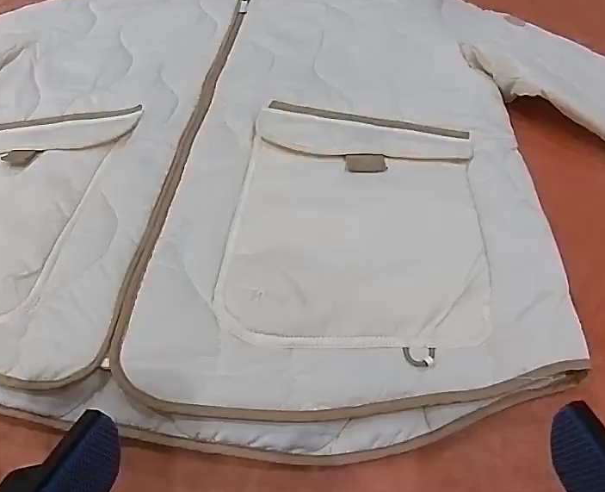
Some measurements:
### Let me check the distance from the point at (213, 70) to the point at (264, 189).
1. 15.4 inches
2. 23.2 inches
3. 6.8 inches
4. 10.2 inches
3

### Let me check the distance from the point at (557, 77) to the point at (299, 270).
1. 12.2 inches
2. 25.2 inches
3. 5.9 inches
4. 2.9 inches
1

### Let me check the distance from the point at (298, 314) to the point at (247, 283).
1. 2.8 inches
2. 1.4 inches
2

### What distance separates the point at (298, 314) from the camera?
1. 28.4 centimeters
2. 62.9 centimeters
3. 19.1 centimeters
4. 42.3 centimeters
1

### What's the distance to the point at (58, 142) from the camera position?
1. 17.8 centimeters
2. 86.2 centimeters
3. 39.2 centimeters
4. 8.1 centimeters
3

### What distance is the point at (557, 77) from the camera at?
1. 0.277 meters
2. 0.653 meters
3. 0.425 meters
3

